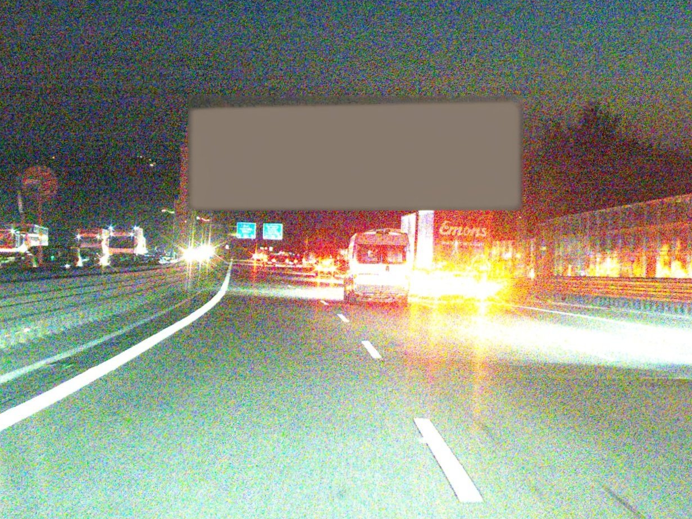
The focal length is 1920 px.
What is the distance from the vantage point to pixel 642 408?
20.0 meters

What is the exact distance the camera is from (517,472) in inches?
546

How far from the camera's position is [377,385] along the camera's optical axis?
23.2 meters

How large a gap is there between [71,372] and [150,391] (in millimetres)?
3362

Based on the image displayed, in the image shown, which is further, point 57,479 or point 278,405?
point 278,405

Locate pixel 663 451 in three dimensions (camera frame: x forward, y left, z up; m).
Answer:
(15.42, -2.56, -1.54)

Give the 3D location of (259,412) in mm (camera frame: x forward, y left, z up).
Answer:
(19084, 855, -1504)

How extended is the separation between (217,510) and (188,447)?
3.86 metres

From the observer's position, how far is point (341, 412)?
1917 centimetres

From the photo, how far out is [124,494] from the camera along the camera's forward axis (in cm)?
1248

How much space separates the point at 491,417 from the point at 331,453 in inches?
155

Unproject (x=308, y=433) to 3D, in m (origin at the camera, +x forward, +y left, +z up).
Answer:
(16.73, 0.33, -1.51)

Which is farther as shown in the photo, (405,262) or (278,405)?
(405,262)

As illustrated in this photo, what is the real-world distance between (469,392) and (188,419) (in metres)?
4.94

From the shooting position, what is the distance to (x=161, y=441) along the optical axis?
52.2ft

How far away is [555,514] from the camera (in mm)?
11484

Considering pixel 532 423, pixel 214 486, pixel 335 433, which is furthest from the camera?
pixel 532 423

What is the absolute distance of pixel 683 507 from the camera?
11909mm

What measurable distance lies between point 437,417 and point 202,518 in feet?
24.6

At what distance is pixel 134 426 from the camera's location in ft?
56.4

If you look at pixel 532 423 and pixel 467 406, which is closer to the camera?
pixel 532 423

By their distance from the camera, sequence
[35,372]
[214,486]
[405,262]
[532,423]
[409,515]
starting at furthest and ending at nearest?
[405,262]
[35,372]
[532,423]
[214,486]
[409,515]

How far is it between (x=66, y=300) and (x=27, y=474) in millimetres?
17413
